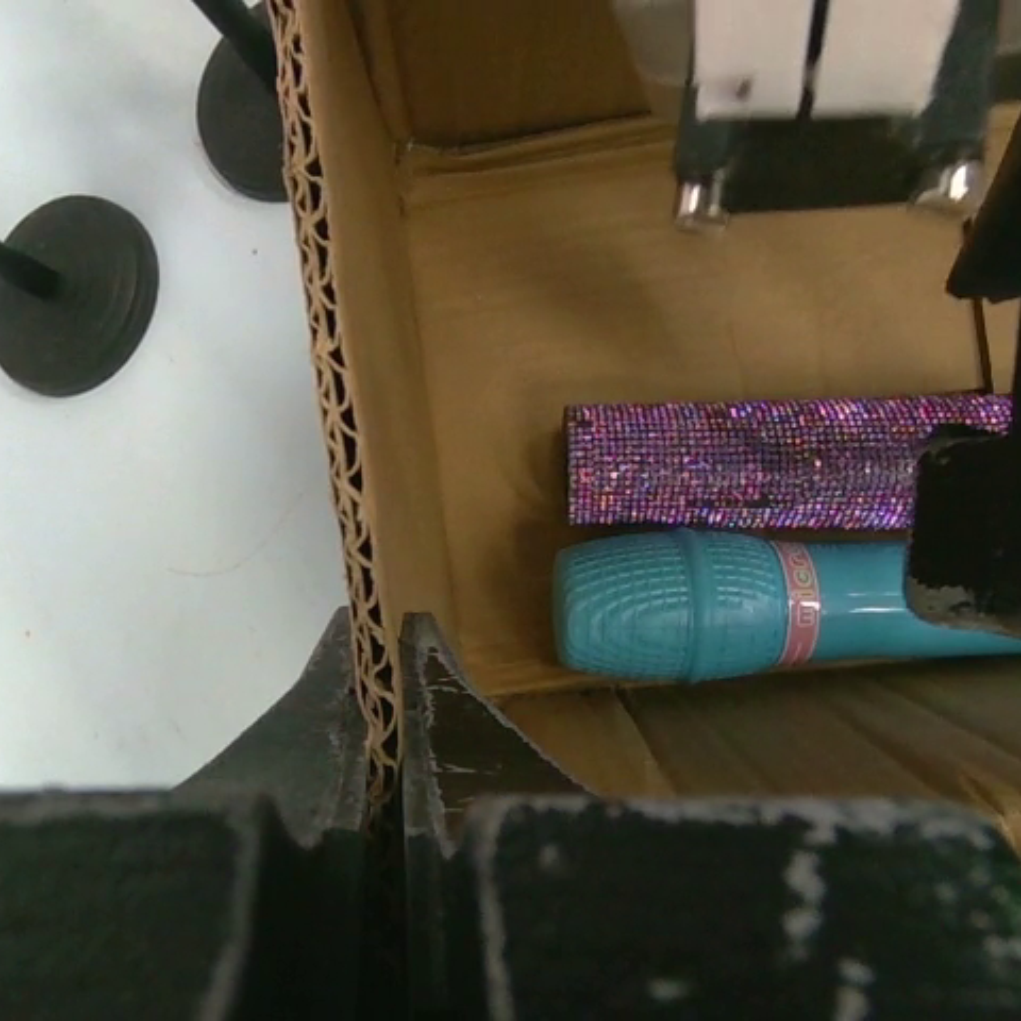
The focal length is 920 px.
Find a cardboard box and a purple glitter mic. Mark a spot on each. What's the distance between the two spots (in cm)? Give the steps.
Cardboard box: at (517, 298), depth: about 30.4 cm
Purple glitter mic: at (743, 462), depth: about 27.5 cm
Difference across the image: about 8.5 cm
Depth difference = 30.4 - 27.5 = 2.9 cm
Distance = sqrt(difference across the image^2 + depth difference^2) = sqrt(8.5^2 + 2.9^2) = 9.0 cm
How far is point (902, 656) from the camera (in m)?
0.26
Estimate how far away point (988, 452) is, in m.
0.10
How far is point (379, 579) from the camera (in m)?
0.12
